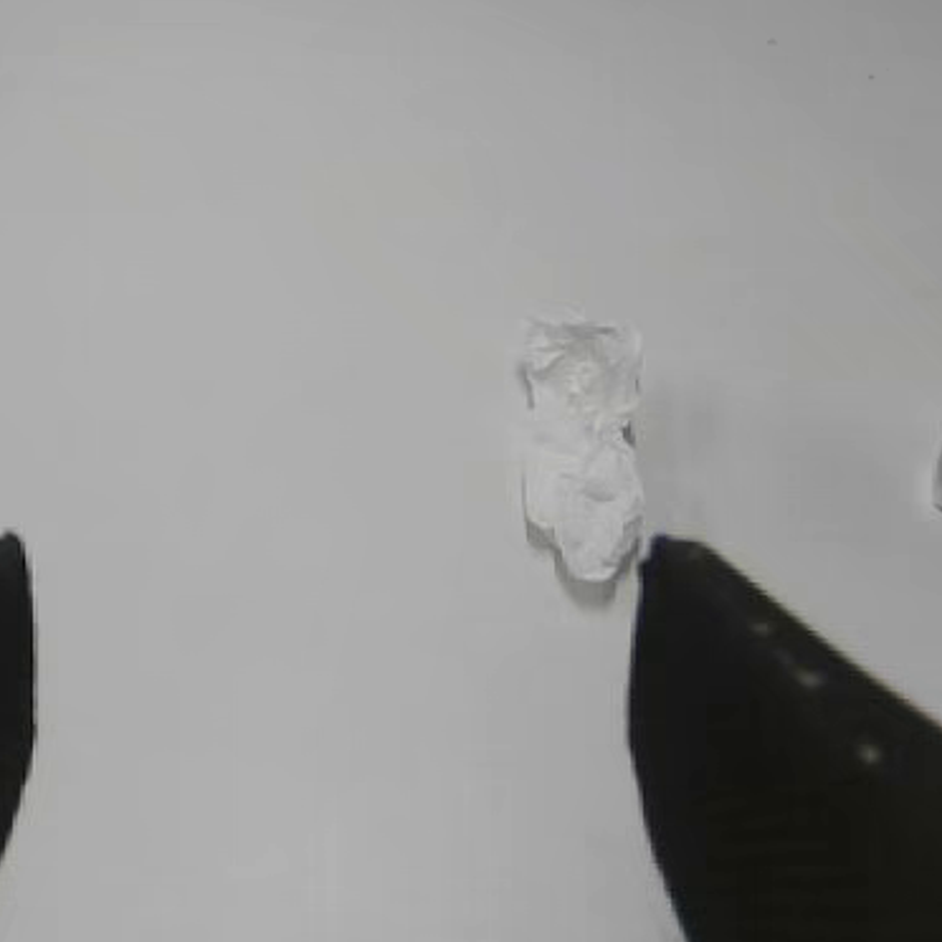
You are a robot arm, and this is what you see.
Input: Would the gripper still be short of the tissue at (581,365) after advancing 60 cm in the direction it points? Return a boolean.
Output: false
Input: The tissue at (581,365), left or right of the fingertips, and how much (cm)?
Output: 9.3 cm to the right
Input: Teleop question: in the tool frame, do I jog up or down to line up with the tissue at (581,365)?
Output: down
